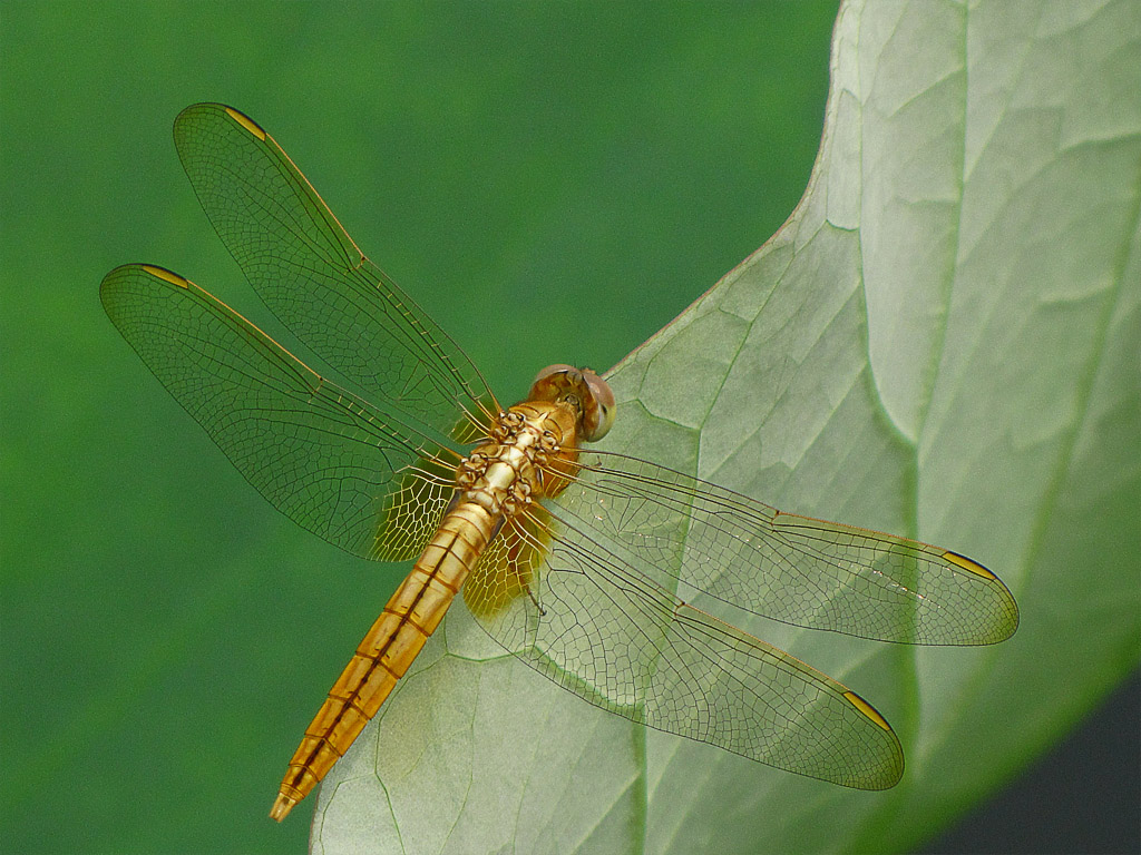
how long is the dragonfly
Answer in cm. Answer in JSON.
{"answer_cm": 6.1}
